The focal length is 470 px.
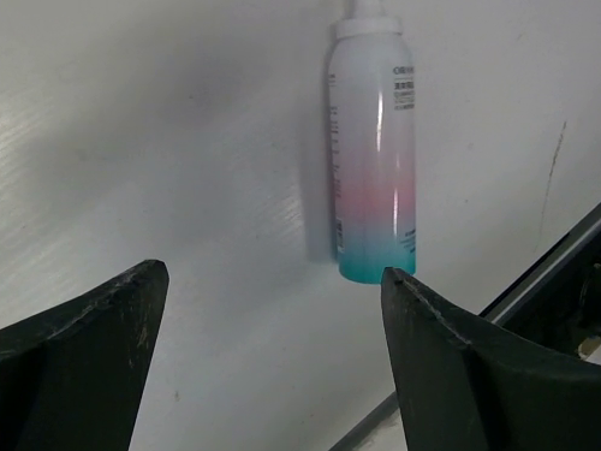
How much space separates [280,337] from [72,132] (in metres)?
0.16

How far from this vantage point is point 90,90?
0.697ft

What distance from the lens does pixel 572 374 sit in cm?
6.2

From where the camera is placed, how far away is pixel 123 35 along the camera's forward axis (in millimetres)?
214

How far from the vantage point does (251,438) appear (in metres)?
0.29

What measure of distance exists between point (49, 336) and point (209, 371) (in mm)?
192

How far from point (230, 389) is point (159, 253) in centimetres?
9.4

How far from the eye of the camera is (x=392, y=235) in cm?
25.2

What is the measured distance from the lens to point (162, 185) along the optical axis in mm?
235

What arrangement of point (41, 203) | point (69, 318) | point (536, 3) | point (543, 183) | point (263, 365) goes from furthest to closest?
point (543, 183) > point (536, 3) > point (263, 365) > point (41, 203) > point (69, 318)

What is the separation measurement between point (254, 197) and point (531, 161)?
21.6 cm

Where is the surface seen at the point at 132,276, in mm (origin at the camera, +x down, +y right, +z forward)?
(14, -47, 130)

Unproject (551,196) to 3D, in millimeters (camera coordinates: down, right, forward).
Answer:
(-22, 192, 364)

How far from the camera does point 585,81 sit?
0.35 m

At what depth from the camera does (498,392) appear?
67 mm

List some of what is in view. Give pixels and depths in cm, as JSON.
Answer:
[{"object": "dark rail", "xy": [578, 243], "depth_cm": 38.5}, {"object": "tube", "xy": [374, 159], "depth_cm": 24.1}]

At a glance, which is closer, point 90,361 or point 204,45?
point 90,361

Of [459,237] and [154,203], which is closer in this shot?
[154,203]
